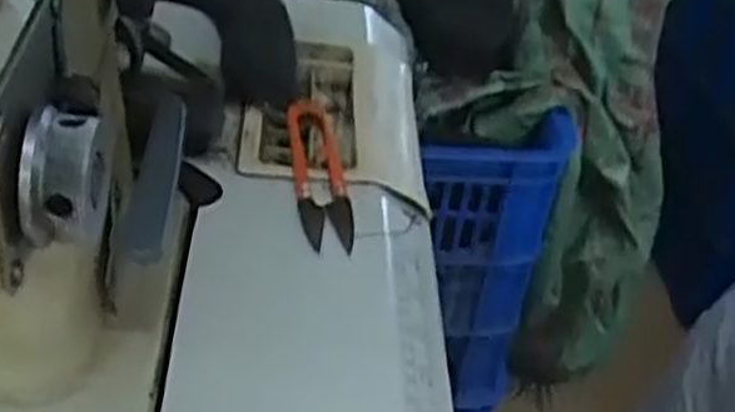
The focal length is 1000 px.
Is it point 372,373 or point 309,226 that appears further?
point 309,226

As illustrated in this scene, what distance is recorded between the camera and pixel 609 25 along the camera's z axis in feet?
2.893

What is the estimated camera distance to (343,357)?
424mm

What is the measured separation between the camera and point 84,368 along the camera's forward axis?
40.1 centimetres

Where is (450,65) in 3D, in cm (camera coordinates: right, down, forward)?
(7.4, -12.6, 90.1)

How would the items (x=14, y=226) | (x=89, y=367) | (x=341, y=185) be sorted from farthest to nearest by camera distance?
1. (x=341, y=185)
2. (x=89, y=367)
3. (x=14, y=226)

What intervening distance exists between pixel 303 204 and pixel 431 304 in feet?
0.264

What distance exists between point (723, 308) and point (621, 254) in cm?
31.3

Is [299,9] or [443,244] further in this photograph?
[443,244]

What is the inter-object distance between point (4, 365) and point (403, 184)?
23.2cm

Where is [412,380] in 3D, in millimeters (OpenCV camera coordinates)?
(19, 74, 429)

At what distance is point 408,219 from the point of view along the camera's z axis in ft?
1.693

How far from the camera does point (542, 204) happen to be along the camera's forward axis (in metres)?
0.841

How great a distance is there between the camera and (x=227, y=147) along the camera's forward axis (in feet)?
1.698

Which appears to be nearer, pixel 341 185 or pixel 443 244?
pixel 341 185

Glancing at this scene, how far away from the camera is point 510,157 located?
2.580ft

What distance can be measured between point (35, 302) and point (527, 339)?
2.086ft

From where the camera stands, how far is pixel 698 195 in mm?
1285

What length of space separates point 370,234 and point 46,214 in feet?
0.774

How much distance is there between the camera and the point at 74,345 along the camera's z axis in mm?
396

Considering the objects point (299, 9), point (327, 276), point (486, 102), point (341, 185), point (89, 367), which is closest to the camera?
point (89, 367)

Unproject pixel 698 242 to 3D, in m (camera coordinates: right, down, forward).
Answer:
(0.425, 0.047, 1.309)

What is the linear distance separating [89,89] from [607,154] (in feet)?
2.069
